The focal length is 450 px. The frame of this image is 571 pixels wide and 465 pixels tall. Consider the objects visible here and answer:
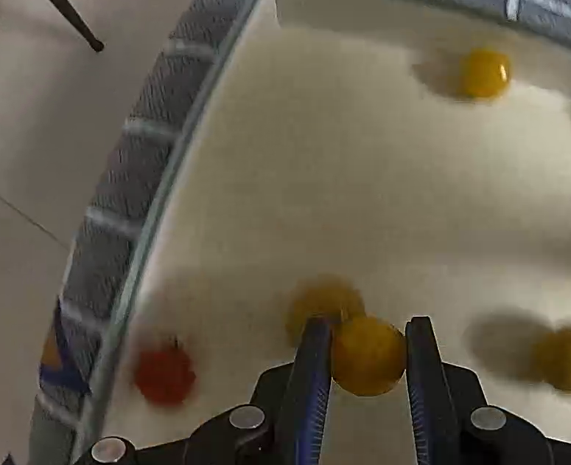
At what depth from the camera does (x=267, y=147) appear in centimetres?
17.7

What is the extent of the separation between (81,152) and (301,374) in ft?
2.851

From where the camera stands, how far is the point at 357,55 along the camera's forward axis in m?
0.182

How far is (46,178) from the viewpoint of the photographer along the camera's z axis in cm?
83.9

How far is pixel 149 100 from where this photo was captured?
0.195m

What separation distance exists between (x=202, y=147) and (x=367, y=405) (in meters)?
0.108

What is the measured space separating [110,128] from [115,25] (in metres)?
0.267

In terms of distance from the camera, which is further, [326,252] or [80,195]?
[80,195]

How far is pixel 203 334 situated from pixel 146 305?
25 mm

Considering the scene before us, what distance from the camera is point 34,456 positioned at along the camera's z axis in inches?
6.62

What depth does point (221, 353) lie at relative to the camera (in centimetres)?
16.0

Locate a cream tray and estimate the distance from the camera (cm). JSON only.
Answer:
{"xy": [365, 182], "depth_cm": 16.8}

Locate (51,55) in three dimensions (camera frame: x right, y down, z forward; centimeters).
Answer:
(-57.2, -39.8, 91.5)

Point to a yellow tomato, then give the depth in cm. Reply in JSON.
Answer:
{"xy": [366, 354], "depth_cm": 11.1}

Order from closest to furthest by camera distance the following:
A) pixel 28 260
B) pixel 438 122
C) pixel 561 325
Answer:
pixel 561 325
pixel 438 122
pixel 28 260

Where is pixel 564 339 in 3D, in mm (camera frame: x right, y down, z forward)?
(90, 37, 126)

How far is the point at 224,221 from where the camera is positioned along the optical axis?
0.171 metres

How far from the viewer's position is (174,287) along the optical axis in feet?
0.540

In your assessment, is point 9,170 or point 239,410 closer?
point 239,410
